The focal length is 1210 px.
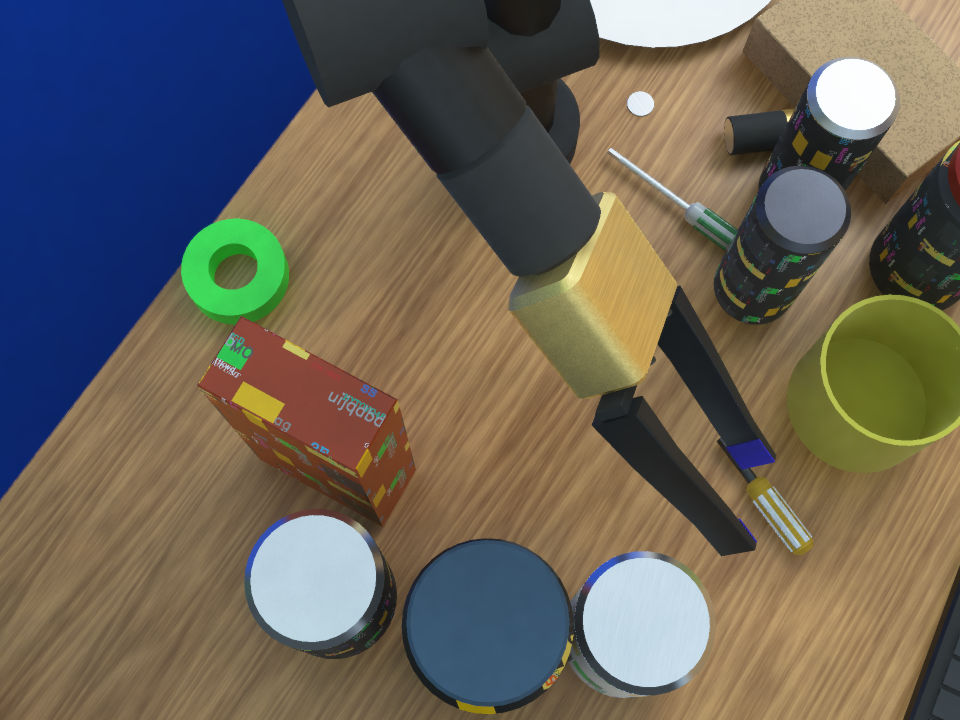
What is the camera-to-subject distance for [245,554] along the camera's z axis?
2.448 feet

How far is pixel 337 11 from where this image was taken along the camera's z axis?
1.495ft

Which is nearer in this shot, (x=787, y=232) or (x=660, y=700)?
(x=787, y=232)

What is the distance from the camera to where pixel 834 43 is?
2.619 feet

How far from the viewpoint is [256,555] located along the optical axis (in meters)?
0.636

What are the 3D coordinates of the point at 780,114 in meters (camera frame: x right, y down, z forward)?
(0.200, -0.164, 0.804)

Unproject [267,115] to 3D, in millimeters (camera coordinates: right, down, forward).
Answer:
(-280, -322, 1590)

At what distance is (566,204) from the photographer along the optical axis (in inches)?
20.24

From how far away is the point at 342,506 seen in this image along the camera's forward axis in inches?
29.70

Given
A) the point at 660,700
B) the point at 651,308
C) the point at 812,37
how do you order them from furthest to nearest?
the point at 812,37 > the point at 660,700 > the point at 651,308

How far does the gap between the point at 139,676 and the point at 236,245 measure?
27.6cm

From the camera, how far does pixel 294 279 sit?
797 mm

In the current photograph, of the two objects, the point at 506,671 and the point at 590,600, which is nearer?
the point at 506,671

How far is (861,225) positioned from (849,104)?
0.143m

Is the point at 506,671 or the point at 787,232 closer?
the point at 506,671

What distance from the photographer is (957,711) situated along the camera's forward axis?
2.308ft

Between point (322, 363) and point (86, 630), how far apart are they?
26.7cm

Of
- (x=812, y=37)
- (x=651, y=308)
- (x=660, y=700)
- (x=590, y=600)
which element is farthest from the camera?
(x=812, y=37)

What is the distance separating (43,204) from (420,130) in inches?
33.64

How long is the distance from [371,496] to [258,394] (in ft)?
0.328

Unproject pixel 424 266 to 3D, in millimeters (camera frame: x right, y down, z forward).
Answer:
(-37, -62, 800)

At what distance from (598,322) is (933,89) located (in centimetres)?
39.8

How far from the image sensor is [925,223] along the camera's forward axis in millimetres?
699
